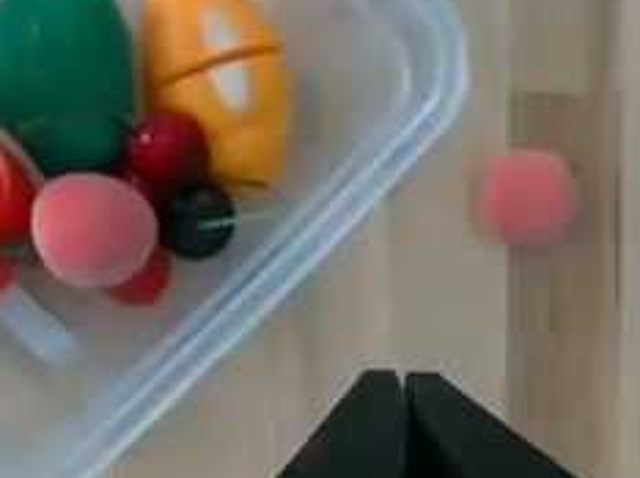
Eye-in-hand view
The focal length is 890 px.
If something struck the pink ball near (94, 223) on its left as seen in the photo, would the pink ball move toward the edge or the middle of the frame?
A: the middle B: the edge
A: the middle

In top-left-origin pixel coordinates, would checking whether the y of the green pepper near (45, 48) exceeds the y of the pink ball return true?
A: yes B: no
B: no

